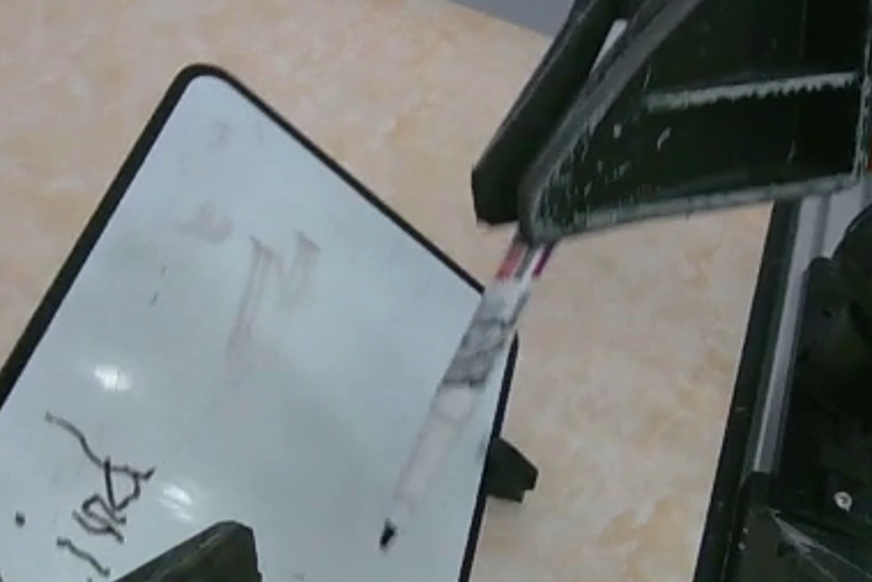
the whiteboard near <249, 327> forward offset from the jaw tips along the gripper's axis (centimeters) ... 18
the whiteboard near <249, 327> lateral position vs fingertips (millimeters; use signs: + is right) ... -98
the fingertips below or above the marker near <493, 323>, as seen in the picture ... below
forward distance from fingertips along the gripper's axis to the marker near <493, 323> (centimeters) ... 6
